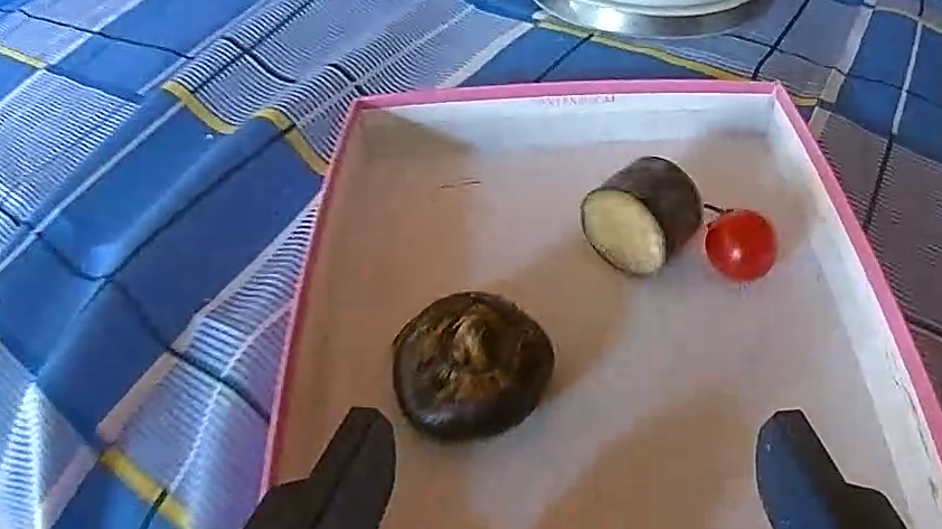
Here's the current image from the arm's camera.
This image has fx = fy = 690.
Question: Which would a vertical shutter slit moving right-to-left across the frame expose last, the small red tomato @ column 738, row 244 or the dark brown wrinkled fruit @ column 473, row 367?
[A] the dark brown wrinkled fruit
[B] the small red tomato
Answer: A

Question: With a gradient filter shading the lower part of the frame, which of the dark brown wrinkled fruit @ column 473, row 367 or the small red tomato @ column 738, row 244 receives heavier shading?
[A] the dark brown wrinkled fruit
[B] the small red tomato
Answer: A

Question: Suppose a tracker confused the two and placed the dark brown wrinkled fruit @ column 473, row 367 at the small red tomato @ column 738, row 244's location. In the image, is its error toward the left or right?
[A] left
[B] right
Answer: B

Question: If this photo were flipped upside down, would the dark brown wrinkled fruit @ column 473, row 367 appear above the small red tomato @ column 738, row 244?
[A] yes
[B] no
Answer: A

